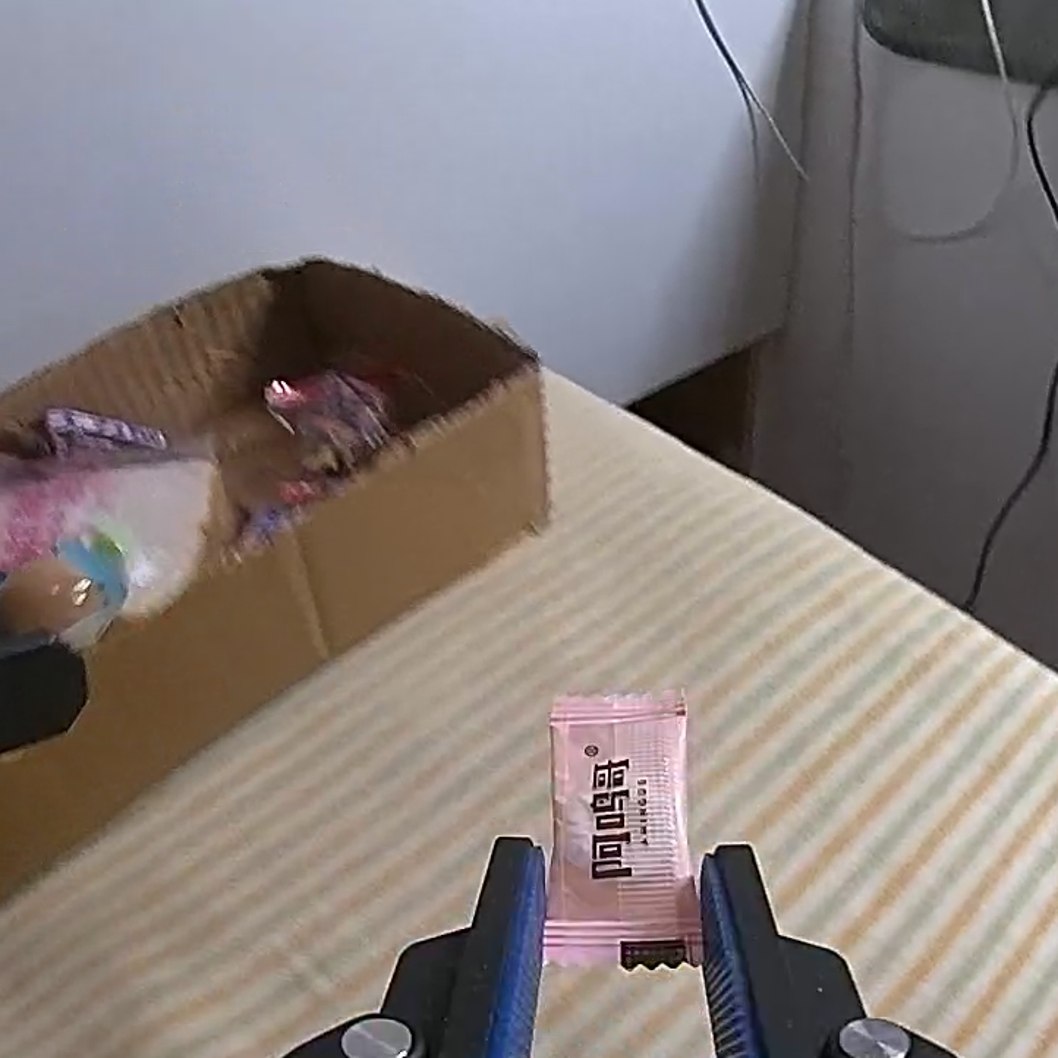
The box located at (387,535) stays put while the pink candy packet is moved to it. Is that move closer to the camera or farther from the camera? Farther.
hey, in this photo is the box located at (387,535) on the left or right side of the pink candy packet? Left.
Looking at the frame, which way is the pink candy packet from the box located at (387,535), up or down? Down.
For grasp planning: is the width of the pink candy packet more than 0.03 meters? No.
